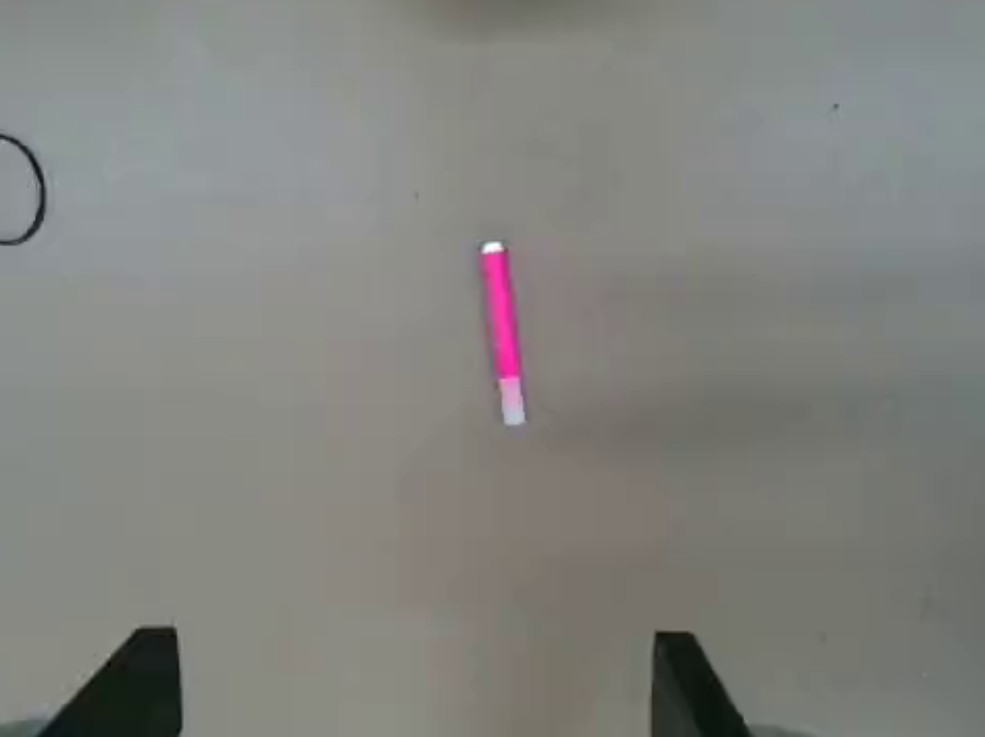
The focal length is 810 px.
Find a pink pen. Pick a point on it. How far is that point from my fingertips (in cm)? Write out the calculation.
Where the fingertips would meet: at (421, 644), depth ≈ 15.6 cm
Pink pen: at (502, 332), depth ≈ 58.3 cm
Forward = object depth - fingertip depth = 58.3 - 15.6 = 42.7 cm
Right of the fingertips ≈ 3.6 cm
Down from the fingertips ≈ -8.7 cm
Straight-line distance = sqrt(forward^2 + right^2 + down^2) = sqrt(42.7^2 + 3.6^2 + (-8.7)^2) = 43.7 cm
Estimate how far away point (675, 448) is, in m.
0.61
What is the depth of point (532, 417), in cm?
60.3
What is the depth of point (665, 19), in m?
0.55
